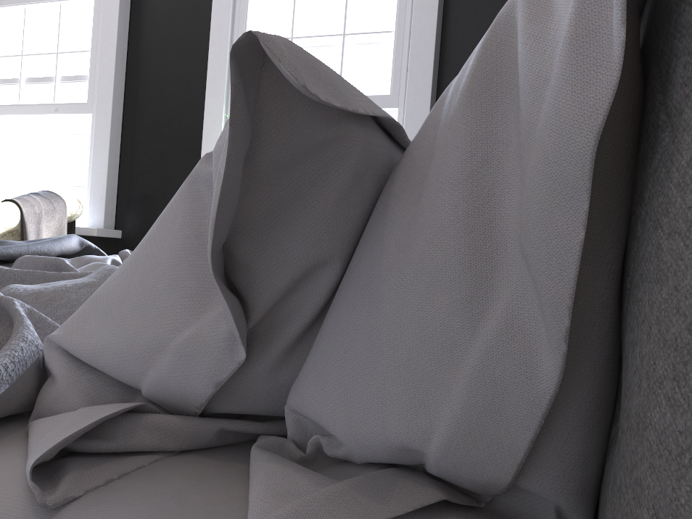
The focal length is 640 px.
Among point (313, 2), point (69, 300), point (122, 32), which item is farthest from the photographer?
point (122, 32)

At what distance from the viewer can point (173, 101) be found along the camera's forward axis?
541 centimetres

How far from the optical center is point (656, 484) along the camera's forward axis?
1.11 ft

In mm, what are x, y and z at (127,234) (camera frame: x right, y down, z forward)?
(-1885, -215, 5552)

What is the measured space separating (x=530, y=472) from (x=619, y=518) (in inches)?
4.0

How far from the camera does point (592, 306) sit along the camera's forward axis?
1.47ft

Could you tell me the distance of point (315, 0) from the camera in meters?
4.85

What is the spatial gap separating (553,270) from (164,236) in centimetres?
45

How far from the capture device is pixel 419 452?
53 centimetres

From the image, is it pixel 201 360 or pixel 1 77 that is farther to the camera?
pixel 1 77

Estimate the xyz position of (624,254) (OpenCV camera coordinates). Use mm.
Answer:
(199, -4, 459)

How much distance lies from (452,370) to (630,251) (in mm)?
155

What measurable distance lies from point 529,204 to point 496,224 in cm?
6

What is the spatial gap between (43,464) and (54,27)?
615 centimetres

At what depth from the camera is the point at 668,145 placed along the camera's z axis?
37 cm

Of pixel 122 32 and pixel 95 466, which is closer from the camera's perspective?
pixel 95 466

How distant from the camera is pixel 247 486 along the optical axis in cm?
59

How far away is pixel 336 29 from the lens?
15.7 ft

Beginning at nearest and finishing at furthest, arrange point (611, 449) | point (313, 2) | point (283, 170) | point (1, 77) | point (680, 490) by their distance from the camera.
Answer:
point (680, 490) → point (611, 449) → point (283, 170) → point (313, 2) → point (1, 77)

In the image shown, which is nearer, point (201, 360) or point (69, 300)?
point (201, 360)

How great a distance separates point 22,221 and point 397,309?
4264 mm

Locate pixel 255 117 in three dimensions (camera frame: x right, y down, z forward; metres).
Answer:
(-0.08, -0.12, 0.55)

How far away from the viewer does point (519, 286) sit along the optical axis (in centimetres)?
47
